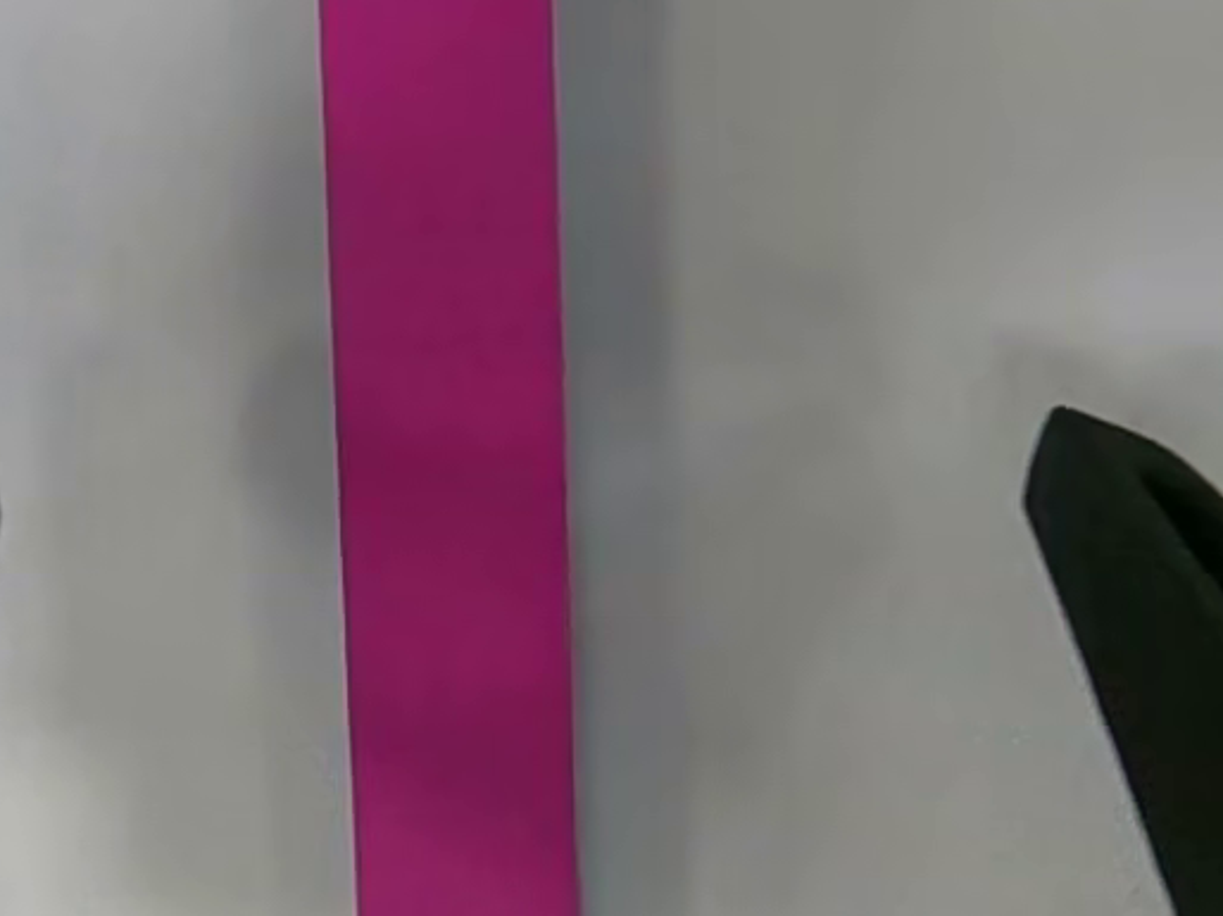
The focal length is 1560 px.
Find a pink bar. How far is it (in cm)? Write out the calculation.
Pixel: (450, 469)
Opposite edges: (339, 477), (565, 469)
Apparent size = sqrt((565 - 339)^2 + (477 - 469)^2) = 226 px
Physical size ≈ 1.9 cm
Distance = focal length * physical size / apparent size = 1560 * 1.9 / 226 = 13.1 cm
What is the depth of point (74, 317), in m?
0.15
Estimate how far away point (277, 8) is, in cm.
14.4
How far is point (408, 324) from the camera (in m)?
0.13
